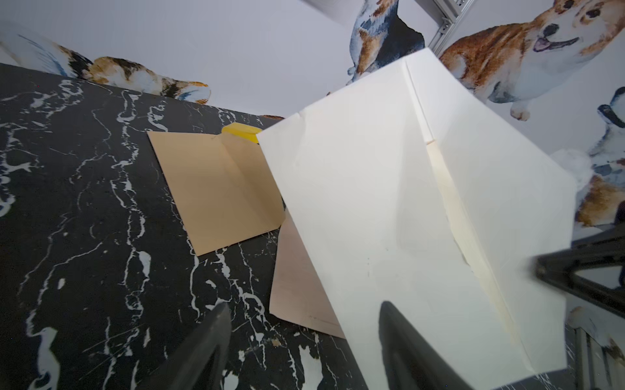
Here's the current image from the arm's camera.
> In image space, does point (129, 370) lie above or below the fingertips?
In the picture, point (129, 370) is below the fingertips.
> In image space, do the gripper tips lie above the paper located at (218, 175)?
No.
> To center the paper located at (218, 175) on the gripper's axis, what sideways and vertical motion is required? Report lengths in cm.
Move the gripper 13.1 centimeters left and 4.1 centimeters down.
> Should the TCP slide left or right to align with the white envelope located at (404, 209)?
I'm going with right.
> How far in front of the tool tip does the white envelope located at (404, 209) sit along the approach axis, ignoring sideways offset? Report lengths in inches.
2.3 inches ahead.
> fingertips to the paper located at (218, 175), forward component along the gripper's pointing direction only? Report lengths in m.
0.239 meters from the fingertips.
